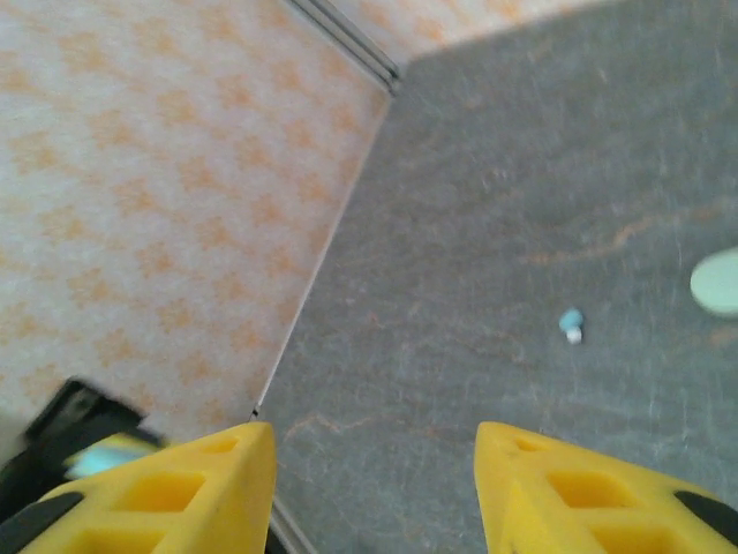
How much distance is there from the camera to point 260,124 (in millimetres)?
733

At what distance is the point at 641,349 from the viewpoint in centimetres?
35.0

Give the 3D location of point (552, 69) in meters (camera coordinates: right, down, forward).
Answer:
(0.210, -0.238, 0.524)

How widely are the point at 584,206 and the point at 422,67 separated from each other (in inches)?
16.78

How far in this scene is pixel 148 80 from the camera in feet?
2.062

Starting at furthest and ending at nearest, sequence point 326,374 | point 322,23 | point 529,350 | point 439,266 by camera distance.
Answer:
point 322,23, point 326,374, point 439,266, point 529,350

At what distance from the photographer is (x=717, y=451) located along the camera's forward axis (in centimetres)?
29.5

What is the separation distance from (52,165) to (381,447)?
0.549m

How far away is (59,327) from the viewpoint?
61.7cm

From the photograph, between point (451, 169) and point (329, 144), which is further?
point (329, 144)

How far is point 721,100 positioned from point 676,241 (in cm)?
12.8

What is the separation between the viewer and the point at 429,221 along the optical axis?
58.6cm

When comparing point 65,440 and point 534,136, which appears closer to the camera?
point 65,440

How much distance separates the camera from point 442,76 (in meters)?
0.683

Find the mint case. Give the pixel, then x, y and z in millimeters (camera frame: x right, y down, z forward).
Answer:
[721,283], at (239, 7, 307)

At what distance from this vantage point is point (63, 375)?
63.0 cm

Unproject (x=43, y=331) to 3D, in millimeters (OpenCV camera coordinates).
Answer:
(-449, 79, 606)

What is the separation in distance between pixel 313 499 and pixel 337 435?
0.082m
